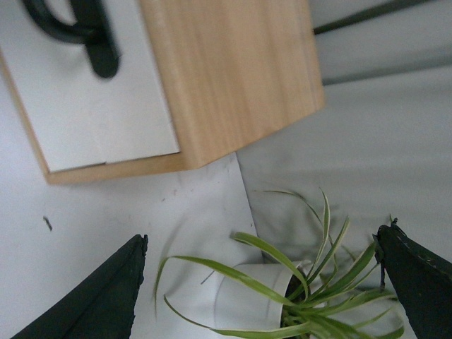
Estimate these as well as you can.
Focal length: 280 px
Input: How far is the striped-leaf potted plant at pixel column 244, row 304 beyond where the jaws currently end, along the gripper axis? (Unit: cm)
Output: 19.6 cm
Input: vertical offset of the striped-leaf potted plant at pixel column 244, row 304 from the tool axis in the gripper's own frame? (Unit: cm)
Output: down 32.2 cm
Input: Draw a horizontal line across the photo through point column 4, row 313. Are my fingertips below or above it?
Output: above
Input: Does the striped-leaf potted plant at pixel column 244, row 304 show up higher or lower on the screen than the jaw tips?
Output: lower
